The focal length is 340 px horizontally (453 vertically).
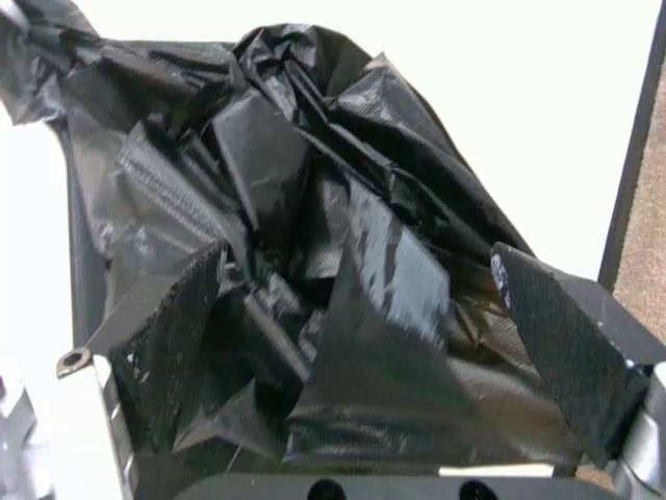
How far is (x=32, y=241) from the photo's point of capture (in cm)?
20.4

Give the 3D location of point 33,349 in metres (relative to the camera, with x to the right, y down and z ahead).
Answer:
(-0.183, 0.044, 0.205)

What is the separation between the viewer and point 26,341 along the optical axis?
0.665 ft

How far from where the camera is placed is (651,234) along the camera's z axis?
668 mm

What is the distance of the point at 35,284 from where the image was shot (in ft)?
0.67

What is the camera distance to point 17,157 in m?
0.20

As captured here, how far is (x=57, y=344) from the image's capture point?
21.1 cm

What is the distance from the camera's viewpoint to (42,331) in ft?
0.68

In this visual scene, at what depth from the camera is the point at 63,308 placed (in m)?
0.21

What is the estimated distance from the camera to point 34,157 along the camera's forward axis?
8.03 inches
